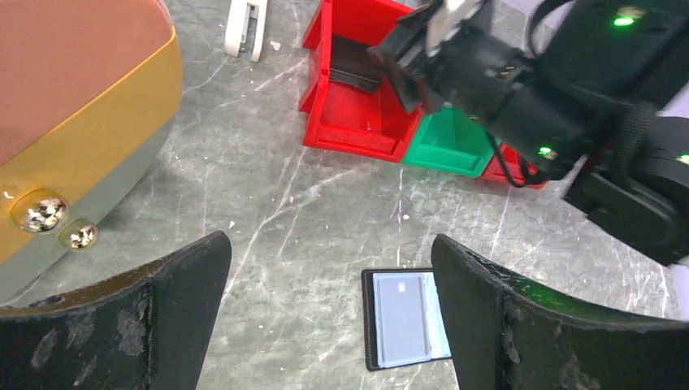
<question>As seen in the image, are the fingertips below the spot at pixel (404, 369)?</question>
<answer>no</answer>
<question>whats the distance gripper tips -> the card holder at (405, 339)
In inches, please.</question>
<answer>11.0</answer>
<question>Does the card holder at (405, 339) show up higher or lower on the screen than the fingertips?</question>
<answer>lower</answer>
